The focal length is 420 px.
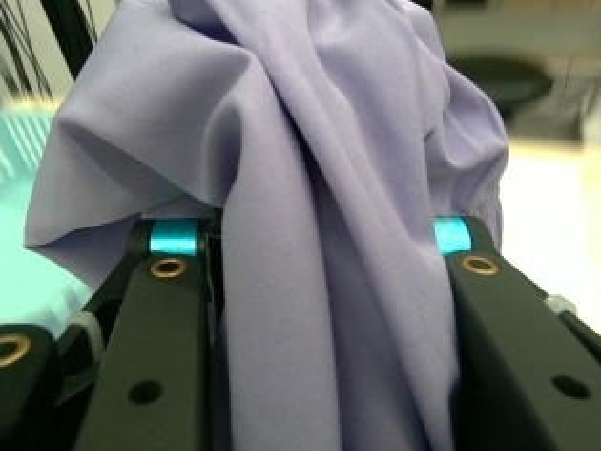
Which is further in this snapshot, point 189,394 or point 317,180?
point 317,180

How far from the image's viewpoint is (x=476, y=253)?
83mm

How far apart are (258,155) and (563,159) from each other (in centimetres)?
44.3

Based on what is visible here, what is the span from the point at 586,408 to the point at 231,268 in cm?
4.8

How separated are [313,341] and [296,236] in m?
0.016

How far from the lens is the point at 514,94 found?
3.271ft

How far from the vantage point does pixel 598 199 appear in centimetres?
36.8

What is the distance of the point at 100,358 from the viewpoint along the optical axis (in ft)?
0.216

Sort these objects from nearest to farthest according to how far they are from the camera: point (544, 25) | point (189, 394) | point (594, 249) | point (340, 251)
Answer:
point (189, 394) < point (340, 251) < point (594, 249) < point (544, 25)

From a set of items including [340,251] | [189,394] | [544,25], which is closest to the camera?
[189,394]

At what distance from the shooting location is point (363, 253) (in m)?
0.066

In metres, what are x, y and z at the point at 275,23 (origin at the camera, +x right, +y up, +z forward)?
(-0.005, 0.038, 0.077)

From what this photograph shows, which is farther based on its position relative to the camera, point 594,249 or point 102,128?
point 594,249

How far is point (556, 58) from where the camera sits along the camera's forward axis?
1.542m

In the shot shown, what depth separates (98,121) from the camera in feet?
0.272

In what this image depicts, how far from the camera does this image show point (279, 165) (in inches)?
2.56

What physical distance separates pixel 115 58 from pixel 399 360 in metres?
0.084

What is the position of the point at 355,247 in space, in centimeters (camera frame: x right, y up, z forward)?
(0.9, -0.4, 6.9)

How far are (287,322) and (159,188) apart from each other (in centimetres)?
5.1

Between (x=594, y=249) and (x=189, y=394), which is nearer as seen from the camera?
(x=189, y=394)

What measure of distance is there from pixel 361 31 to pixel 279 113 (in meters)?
0.032

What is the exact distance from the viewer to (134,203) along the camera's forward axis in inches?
3.78

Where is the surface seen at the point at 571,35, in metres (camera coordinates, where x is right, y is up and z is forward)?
(0.925, 0.651, 1.492)
